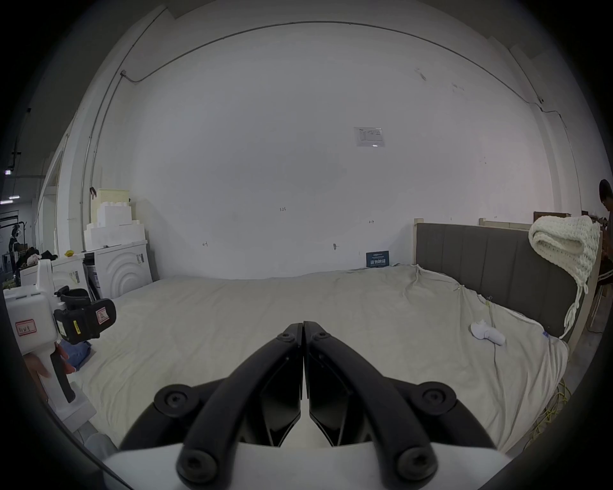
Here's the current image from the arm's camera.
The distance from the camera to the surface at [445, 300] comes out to 56.8 centimetres.
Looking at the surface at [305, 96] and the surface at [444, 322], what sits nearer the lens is the surface at [444, 322].
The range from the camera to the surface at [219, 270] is 128.4 centimetres.
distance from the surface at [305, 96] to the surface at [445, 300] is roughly 156.9 centimetres
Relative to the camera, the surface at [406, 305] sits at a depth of 62.3 centimetres.
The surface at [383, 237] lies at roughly 121.8 centimetres from the camera.
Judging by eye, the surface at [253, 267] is 126.9 centimetres from the camera.
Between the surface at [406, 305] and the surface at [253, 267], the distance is 101.4 centimetres.
